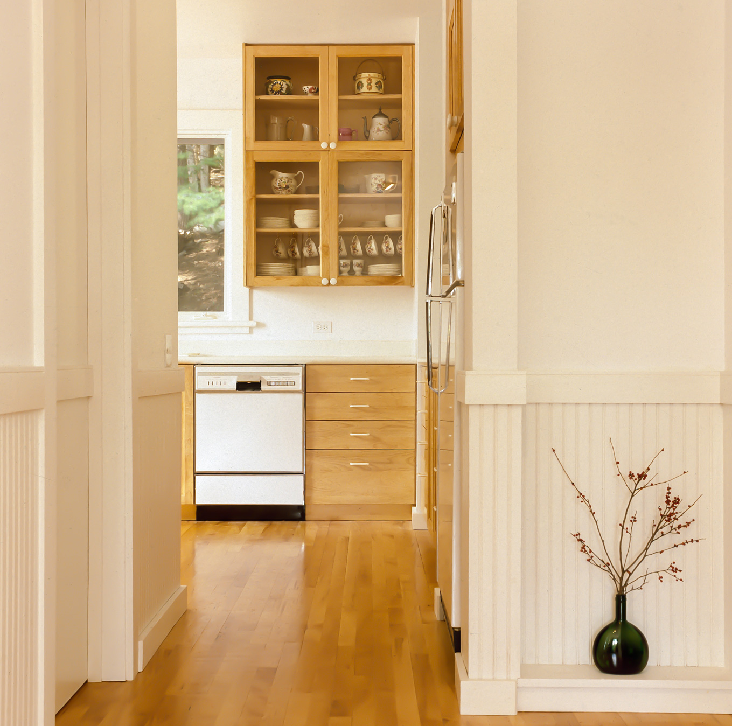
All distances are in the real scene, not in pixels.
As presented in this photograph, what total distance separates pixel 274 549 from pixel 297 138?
96.4 inches

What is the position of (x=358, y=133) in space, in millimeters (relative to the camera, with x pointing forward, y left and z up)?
(4436, 46, 1385)

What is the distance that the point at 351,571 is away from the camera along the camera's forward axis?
3.10 meters

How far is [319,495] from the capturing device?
161 inches

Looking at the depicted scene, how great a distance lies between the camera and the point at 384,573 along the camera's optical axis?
10.1 feet

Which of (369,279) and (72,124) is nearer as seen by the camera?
(72,124)

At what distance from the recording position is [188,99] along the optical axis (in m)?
4.75

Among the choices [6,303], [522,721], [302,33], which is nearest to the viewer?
[6,303]

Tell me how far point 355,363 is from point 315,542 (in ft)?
3.30

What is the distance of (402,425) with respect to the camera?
13.4 ft

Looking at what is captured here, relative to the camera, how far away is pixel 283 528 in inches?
154

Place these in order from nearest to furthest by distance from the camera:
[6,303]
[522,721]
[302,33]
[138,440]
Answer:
[6,303], [522,721], [138,440], [302,33]

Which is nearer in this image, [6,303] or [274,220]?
[6,303]

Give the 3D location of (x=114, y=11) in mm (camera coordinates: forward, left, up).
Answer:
(2025, 691, 968)

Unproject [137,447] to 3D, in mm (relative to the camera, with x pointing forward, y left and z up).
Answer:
(2115, 659, -243)

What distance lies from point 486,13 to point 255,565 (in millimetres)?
2340

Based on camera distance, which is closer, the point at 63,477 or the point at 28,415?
the point at 28,415

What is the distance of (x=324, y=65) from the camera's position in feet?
14.3

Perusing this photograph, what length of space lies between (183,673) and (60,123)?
1.52 m

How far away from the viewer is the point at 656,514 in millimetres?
1939

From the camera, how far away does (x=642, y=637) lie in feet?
6.14

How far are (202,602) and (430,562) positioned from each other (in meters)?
1.05

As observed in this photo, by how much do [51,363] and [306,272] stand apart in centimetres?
307
